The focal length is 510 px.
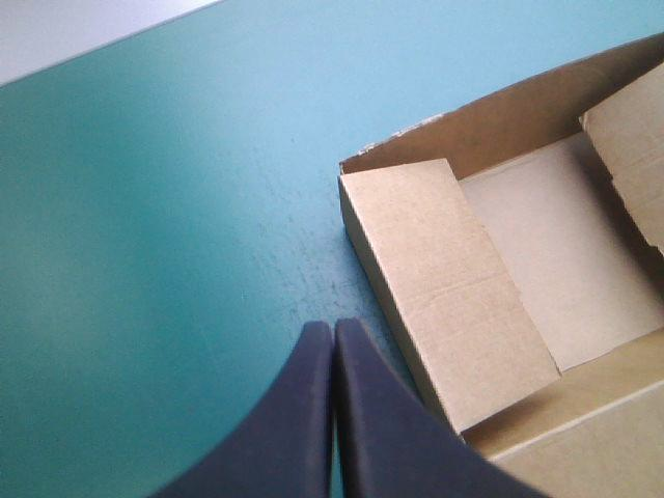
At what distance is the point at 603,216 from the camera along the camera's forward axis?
1.398ft

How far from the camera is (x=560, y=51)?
1.559 feet

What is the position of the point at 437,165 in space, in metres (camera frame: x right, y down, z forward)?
(0.074, -0.040, 0.349)

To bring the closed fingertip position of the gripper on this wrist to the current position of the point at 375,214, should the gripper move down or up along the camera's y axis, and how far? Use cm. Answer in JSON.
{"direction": "up", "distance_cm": 3.7}

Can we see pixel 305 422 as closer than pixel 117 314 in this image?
Yes

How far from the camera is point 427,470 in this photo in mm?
63

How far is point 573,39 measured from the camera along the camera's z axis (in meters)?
0.478

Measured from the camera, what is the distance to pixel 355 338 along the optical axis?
10.4 cm

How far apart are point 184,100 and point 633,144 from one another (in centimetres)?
36.5

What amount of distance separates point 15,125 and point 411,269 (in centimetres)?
39.0

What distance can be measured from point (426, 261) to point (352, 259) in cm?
12.1

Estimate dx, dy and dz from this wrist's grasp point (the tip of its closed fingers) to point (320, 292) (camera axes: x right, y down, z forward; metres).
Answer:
(-0.008, 0.024, 0.295)

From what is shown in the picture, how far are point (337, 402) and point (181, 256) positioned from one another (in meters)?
0.349

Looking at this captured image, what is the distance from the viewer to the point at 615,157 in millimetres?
368

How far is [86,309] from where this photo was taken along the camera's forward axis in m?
0.416

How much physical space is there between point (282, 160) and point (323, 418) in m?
0.382

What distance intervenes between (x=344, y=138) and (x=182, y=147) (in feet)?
0.476

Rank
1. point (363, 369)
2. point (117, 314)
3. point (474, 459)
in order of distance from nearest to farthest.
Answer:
point (474, 459) → point (363, 369) → point (117, 314)

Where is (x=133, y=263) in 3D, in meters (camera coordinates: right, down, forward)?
(-0.161, 0.033, 0.427)

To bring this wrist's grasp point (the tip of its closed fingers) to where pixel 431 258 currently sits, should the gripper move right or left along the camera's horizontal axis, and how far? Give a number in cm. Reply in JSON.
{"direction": "right", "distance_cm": 6.1}

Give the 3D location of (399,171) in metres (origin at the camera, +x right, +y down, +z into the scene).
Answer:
(0.047, -0.034, 0.333)

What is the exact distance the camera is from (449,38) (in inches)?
19.05

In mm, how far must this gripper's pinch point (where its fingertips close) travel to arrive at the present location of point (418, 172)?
235

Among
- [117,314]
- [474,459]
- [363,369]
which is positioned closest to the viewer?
[474,459]

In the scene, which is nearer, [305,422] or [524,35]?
[305,422]

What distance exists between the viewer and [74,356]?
40.5cm
